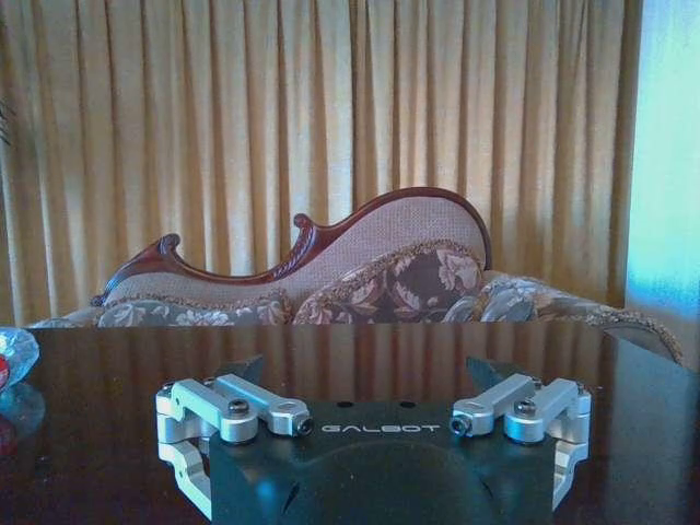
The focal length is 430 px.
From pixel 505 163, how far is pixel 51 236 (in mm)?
2538

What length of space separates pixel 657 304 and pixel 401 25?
185.5 cm

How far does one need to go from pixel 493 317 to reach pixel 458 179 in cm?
147.1

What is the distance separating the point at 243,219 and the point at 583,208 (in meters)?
1.928

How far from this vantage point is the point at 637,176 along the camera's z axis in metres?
1.961

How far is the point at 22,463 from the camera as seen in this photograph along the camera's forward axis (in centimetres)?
30.9

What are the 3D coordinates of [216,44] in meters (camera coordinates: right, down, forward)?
(-0.680, -1.161, 2.236)

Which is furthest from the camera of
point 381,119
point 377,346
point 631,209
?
point 381,119

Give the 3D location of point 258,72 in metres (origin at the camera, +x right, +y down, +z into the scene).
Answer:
(-0.459, -1.019, 2.259)

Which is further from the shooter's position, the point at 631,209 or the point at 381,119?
the point at 381,119

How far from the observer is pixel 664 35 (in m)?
1.792

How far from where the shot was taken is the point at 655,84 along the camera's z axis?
1.837m

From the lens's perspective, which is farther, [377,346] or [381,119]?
[381,119]

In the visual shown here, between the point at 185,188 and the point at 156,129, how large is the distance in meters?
0.343

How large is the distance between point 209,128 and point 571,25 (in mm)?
2049

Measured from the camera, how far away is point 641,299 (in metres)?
1.925

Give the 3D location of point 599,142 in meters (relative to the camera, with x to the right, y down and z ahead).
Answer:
(1.433, -0.686, 2.384)

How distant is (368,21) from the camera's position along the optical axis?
226.9cm

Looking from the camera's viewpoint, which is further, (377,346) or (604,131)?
(604,131)

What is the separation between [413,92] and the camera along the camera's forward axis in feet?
7.656

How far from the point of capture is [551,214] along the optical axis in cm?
241.2

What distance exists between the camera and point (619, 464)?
0.987 ft

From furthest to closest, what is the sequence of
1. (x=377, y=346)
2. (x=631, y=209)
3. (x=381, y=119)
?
1. (x=381, y=119)
2. (x=631, y=209)
3. (x=377, y=346)
